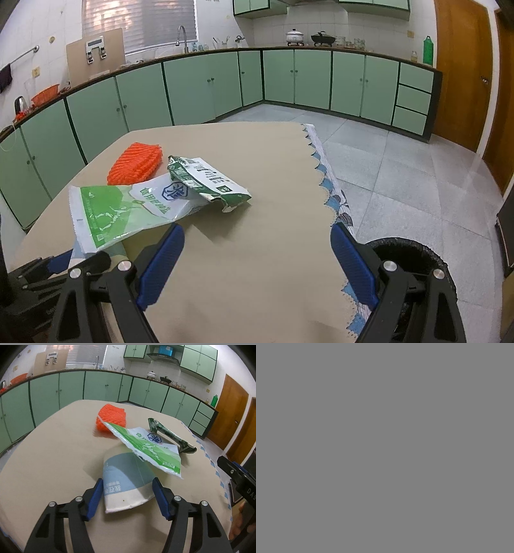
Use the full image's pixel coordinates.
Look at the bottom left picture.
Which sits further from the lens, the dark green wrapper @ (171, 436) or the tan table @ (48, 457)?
The dark green wrapper
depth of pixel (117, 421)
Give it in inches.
Approx. 8.2 inches
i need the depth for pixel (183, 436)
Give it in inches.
Approx. 11.8 inches
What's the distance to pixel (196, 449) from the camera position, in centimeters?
Approx. 17.4 centimeters
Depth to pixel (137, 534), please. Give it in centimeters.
Approx. 8.8 centimeters
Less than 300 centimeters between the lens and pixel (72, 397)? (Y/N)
Y
